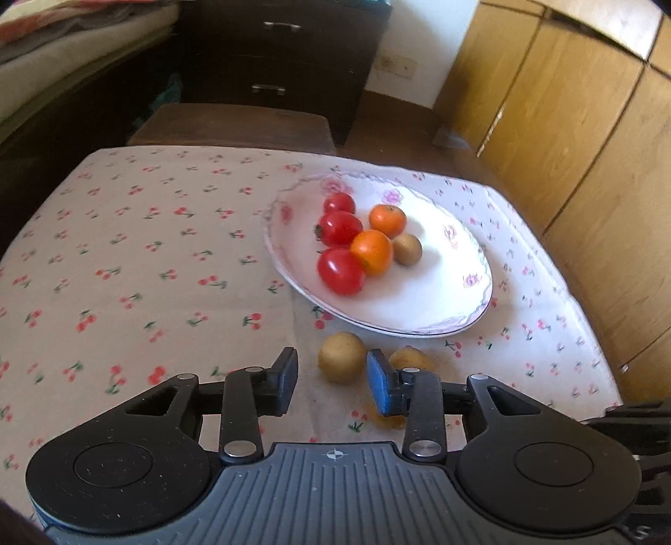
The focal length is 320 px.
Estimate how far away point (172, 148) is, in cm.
31.0
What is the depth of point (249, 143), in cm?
35.1
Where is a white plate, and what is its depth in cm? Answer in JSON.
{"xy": [436, 297], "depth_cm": 23.9}
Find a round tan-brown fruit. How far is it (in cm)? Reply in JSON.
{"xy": [341, 360], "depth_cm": 17.1}
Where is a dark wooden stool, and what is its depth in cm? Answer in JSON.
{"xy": [231, 125], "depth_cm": 37.4}
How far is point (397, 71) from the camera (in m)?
1.089
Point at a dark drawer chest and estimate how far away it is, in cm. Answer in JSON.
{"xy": [304, 55], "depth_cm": 69.6}
